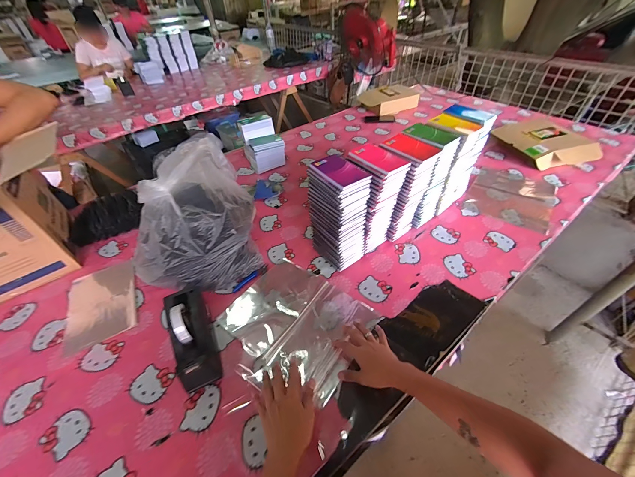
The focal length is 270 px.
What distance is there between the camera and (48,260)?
78.5 cm

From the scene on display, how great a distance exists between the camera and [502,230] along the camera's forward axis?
0.88 meters

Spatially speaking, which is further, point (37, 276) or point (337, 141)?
point (337, 141)

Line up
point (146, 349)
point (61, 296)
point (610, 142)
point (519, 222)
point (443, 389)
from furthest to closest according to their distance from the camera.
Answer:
point (610, 142), point (519, 222), point (61, 296), point (146, 349), point (443, 389)

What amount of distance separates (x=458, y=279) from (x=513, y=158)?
2.680ft

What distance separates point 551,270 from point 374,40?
6.815 feet

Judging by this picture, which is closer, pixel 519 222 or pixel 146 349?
pixel 146 349

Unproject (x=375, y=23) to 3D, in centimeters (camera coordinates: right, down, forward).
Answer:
(38.0, -140.6, 175.4)

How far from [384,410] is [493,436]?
21.2 cm

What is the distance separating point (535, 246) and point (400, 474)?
1.11 metres

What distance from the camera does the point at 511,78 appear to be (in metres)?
1.62

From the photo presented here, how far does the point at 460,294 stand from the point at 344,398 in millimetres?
402

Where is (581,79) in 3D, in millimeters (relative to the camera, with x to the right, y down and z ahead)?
(1363, -823, 1385)

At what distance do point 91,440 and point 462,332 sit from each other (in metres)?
0.81

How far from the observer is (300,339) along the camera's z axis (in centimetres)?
63.1

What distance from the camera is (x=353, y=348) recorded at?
1.856ft

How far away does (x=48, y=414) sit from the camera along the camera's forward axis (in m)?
0.56

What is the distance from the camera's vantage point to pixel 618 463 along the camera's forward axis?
1.02 m

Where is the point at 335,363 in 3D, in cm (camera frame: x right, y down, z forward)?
(4.0, 28.0, 60.3)

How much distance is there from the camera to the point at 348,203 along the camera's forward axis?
2.009ft

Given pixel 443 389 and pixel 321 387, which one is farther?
pixel 321 387

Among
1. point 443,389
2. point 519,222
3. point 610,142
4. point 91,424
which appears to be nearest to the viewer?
point 443,389

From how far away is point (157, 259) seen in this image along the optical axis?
66.3 centimetres
